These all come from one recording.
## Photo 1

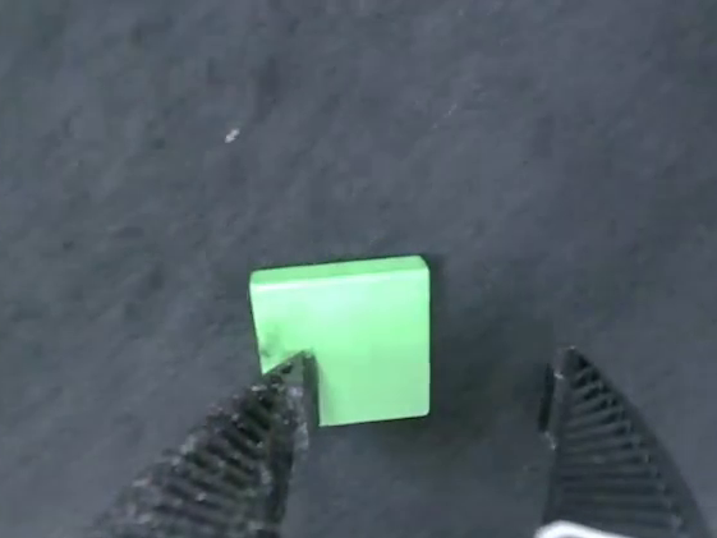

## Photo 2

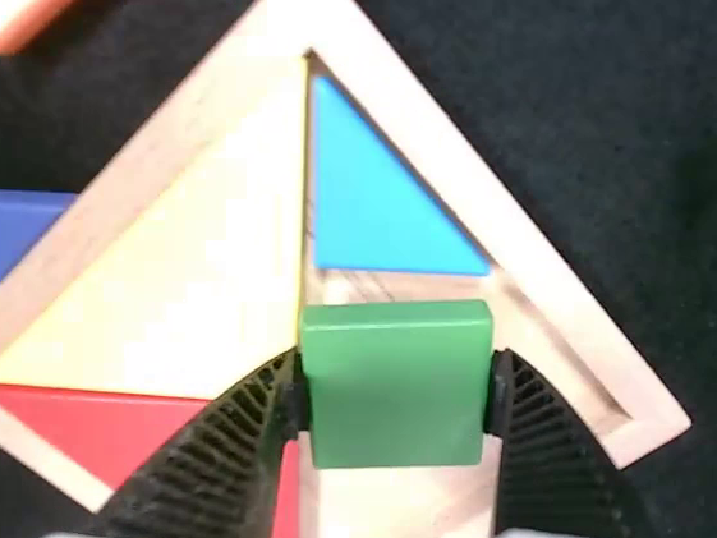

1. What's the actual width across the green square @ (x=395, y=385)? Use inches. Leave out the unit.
1.4
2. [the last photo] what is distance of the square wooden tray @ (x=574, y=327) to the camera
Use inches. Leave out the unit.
5.0
